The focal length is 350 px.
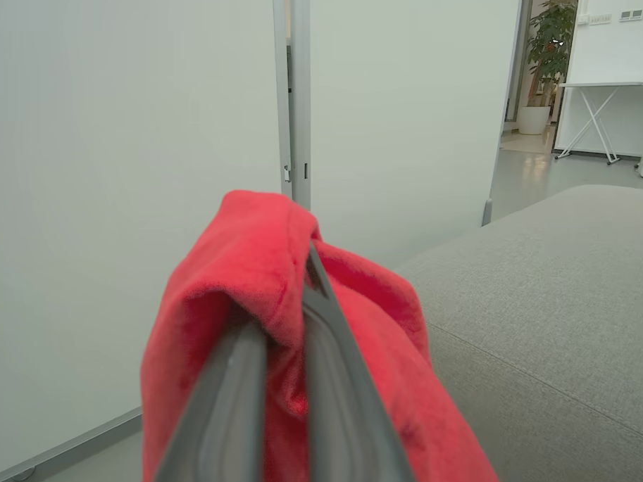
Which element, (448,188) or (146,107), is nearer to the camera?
(146,107)

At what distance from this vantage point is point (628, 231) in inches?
27.70

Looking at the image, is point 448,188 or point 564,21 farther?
point 564,21

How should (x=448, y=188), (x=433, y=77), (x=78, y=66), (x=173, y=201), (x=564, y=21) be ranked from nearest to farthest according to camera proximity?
(x=78, y=66), (x=173, y=201), (x=433, y=77), (x=448, y=188), (x=564, y=21)

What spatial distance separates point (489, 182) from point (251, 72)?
1048mm

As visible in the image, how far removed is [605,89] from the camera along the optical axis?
3.06 metres

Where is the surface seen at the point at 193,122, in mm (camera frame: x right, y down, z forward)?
(-209, -195, 541)

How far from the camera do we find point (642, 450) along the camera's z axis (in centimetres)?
33.6

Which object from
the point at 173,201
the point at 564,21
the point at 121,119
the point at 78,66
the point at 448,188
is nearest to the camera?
the point at 78,66

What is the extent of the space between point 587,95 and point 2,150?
4.06 meters

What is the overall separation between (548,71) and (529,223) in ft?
14.68

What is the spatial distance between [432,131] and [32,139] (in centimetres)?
92.5

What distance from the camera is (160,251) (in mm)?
561

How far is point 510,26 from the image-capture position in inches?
44.48

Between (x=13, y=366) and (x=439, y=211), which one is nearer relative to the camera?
(x=13, y=366)

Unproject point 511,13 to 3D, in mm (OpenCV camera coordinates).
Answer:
(593, -713, 1112)

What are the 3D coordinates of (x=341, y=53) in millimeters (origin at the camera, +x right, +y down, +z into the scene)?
(43, -384, 707)

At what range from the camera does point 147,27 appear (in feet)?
1.48

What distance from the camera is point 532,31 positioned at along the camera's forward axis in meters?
4.16

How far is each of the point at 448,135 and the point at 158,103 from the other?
2.773ft

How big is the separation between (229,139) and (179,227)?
0.588 ft

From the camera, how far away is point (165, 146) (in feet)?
1.70

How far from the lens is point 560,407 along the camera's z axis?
1.255ft
